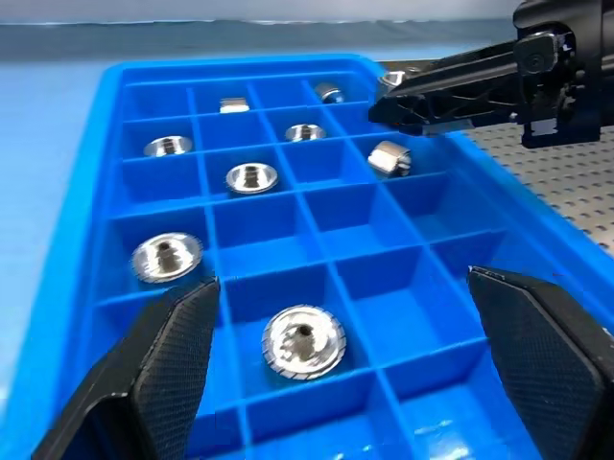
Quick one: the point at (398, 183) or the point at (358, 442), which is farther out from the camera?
point at (398, 183)
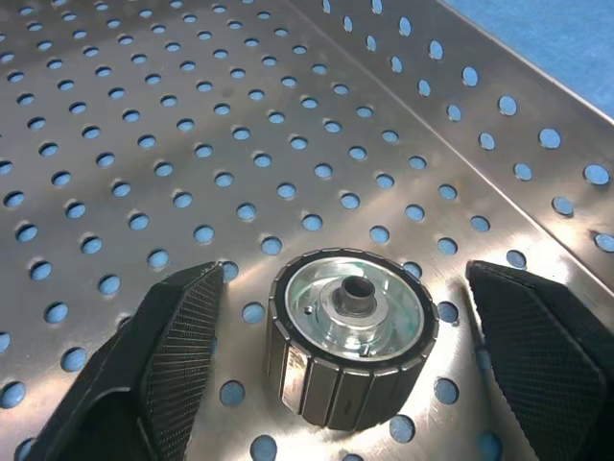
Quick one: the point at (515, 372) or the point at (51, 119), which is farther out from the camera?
point at (51, 119)
